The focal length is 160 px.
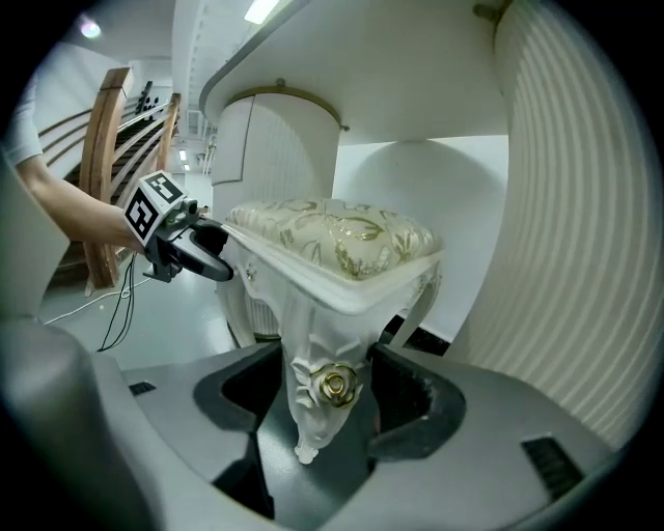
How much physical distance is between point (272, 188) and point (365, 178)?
0.43 meters

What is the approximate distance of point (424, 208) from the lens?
46.2cm

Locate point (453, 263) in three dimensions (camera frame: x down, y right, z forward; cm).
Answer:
(-0.6, 39.0, 42.3)

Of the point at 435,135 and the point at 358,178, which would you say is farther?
the point at 358,178

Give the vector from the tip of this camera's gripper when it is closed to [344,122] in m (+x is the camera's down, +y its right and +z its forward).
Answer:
(-0.509, 0.052, 0.290)

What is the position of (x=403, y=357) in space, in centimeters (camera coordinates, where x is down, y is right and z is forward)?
(4.6, 3.6, 6.8)

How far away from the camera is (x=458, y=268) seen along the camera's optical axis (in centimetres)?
41.6

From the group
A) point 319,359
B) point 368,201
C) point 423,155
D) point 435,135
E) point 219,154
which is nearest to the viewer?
point 319,359

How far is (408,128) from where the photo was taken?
358mm

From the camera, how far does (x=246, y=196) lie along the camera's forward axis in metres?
0.33

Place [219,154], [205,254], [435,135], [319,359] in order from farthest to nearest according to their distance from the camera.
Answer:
[435,135], [219,154], [205,254], [319,359]

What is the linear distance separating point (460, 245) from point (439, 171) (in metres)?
0.24

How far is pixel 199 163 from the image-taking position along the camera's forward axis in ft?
14.97

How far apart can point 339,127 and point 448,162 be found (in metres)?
0.36

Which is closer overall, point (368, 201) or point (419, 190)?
point (419, 190)

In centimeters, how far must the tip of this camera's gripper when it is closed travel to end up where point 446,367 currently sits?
8.0

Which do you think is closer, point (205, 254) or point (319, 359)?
point (319, 359)

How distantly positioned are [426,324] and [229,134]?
83.9cm

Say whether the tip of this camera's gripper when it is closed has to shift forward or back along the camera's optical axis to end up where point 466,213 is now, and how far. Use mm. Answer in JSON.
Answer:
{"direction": "forward", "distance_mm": 266}

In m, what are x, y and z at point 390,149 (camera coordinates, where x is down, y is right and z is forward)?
(-0.442, 0.228, 0.497)

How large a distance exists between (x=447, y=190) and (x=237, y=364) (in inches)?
23.69

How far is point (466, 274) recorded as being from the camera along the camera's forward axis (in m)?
0.40

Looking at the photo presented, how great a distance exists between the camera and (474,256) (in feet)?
1.23

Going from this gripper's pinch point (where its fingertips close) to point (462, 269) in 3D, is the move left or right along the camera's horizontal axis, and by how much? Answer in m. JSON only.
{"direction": "right", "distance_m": 0.417}

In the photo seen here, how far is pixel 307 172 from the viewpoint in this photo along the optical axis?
0.36 m

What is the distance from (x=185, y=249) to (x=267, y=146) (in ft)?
0.95

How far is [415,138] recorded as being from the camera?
1.328 ft
